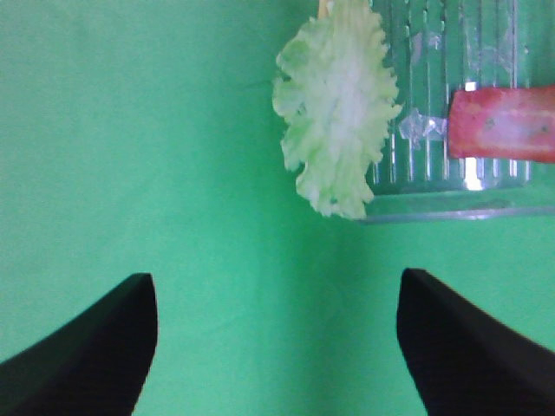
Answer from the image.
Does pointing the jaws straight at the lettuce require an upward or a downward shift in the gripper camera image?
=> up
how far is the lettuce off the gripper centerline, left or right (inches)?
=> right 1.1 in
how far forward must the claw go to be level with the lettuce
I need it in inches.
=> roughly 4.0 in
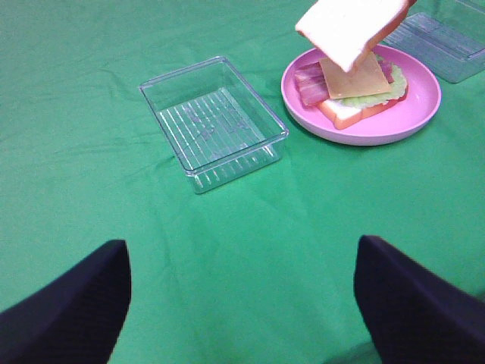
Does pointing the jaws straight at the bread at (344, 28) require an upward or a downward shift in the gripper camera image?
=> up
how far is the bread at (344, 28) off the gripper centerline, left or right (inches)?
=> right 4.7 in
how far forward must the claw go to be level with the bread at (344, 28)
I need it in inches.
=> roughly 13.2 in
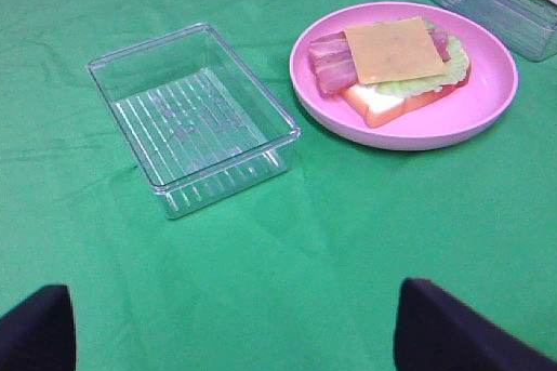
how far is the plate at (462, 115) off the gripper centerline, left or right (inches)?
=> right 8.7 in
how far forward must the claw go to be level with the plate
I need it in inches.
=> roughly 15.2 in
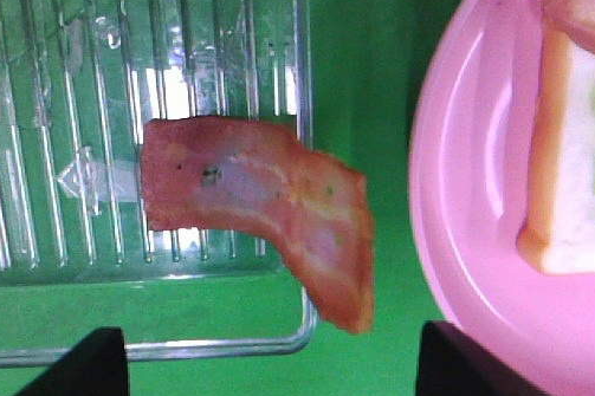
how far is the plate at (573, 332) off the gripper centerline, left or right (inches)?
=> right 4.7 in
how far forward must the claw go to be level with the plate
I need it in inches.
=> roughly 3.7 in
